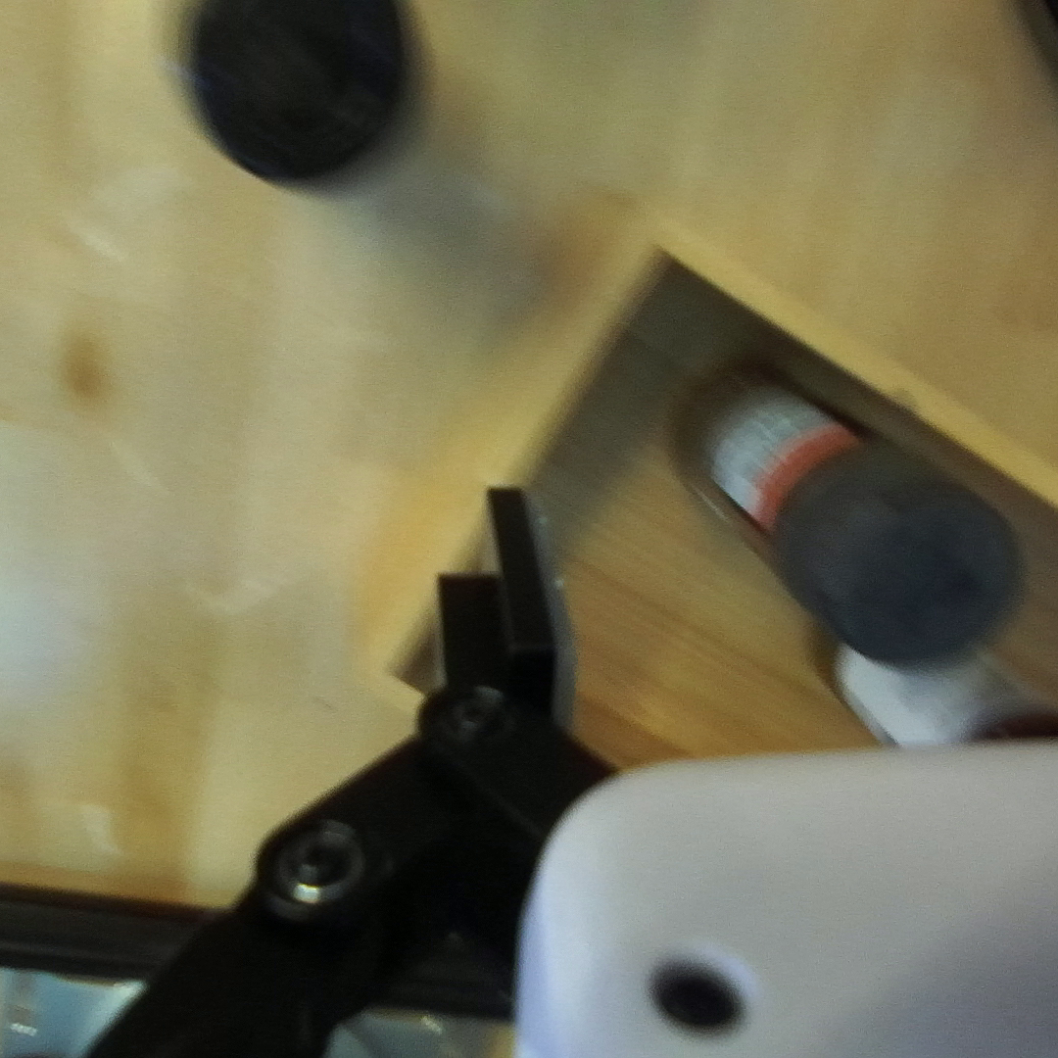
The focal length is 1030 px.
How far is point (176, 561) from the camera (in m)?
0.336
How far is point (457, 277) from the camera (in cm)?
30.9
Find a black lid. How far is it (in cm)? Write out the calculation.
Position in the image: (297, 60)
Edge pixels: (192, 90), (408, 90)
Span in the image = 408 - 192 = 216 px
True span ~ 3.9 cm
Depth = focal length * true span / span in the image = 1030 * 3.9 / 216 = 18.6 cm
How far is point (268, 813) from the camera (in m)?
0.374
